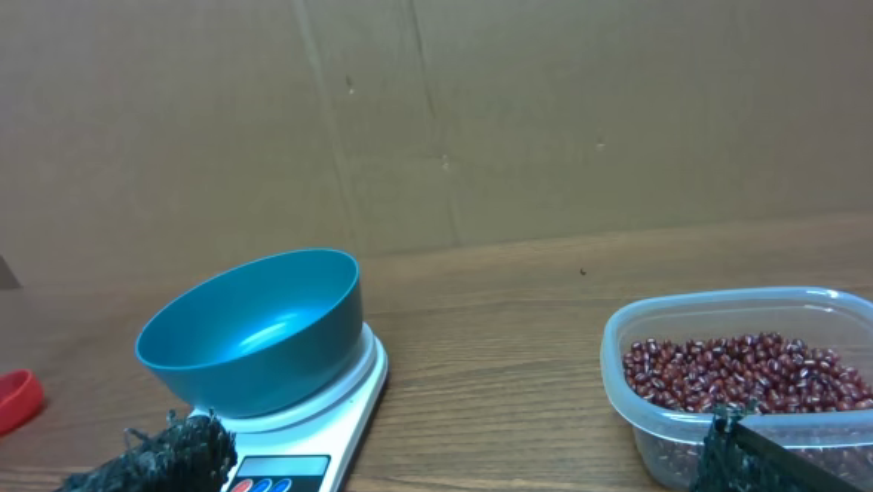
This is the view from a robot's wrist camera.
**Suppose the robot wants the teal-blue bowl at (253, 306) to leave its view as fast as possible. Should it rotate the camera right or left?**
right

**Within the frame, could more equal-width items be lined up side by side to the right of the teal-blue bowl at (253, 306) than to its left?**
yes

